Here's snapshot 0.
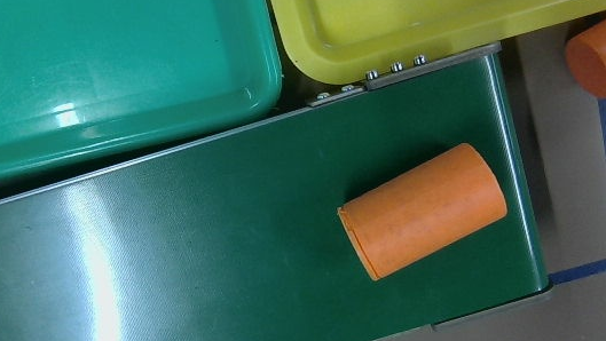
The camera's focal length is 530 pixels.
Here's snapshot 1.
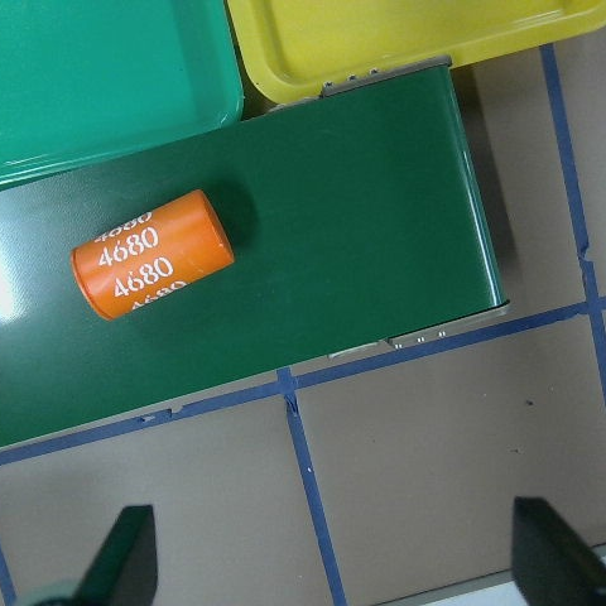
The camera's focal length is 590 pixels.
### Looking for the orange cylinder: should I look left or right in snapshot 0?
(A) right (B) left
(A) right

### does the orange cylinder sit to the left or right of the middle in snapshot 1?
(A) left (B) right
(A) left

